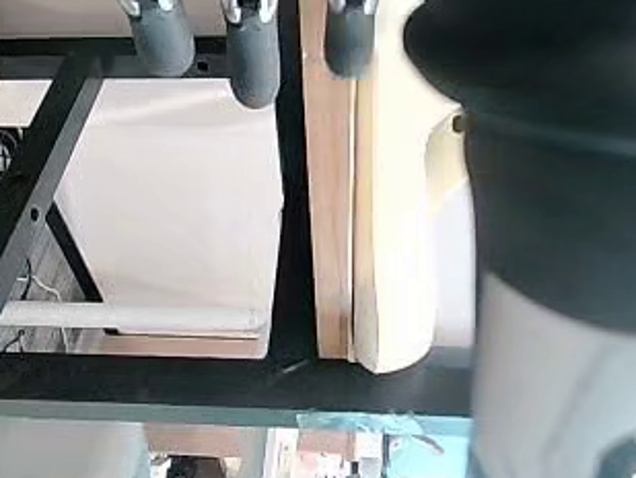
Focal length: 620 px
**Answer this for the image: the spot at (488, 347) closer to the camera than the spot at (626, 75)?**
No

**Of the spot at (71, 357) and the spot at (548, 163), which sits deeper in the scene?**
The spot at (71, 357)

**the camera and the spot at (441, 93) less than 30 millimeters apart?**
No

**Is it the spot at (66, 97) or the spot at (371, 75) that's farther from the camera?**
The spot at (66, 97)

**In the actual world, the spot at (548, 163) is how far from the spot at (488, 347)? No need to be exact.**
28 millimeters

